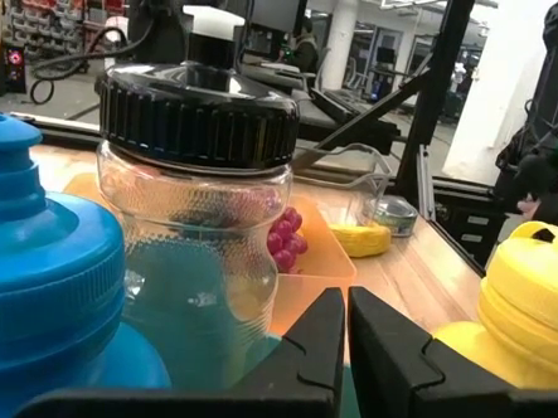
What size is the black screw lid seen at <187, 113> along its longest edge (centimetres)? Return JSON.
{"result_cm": 6.3}
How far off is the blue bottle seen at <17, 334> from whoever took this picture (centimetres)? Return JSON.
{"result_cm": 7.7}
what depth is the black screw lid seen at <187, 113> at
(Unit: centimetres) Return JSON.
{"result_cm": 11.8}
